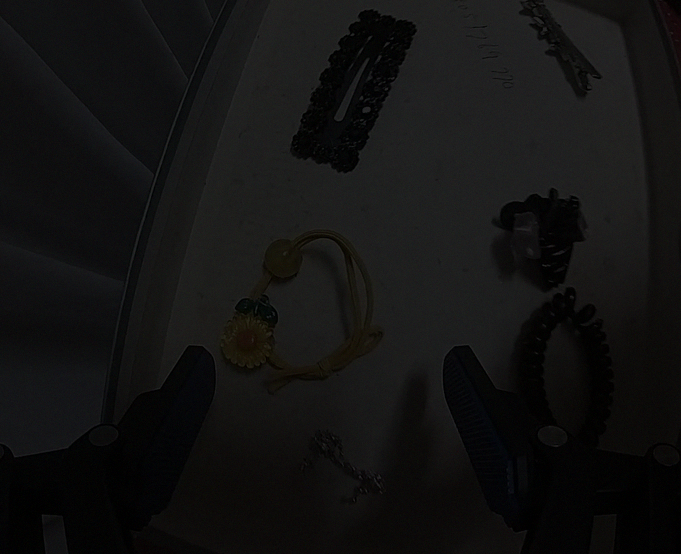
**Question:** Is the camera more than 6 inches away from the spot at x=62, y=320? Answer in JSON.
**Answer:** {"answer": true}

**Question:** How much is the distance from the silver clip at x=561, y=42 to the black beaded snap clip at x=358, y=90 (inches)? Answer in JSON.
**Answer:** {"answer_in": 4.4}

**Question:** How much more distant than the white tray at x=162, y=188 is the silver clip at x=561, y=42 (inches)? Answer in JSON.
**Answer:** {"answer_in": 1.2}

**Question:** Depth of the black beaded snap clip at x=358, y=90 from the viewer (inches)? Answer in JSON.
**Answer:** {"answer_in": 6.3}

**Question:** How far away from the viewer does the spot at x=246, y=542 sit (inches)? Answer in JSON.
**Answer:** {"answer_in": 5.6}

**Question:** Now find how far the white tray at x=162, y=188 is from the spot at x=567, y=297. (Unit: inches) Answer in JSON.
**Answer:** {"answer_in": 6.2}

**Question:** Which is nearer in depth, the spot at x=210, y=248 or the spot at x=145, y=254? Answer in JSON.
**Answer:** {"answer": "spot at x=145, y=254"}

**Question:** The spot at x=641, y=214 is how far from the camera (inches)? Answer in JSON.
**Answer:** {"answer_in": 6.1}

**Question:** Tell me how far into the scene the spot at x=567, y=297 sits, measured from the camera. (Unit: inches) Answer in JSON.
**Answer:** {"answer_in": 5.8}

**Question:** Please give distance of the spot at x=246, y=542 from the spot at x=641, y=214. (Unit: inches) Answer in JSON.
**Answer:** {"answer_in": 8.8}

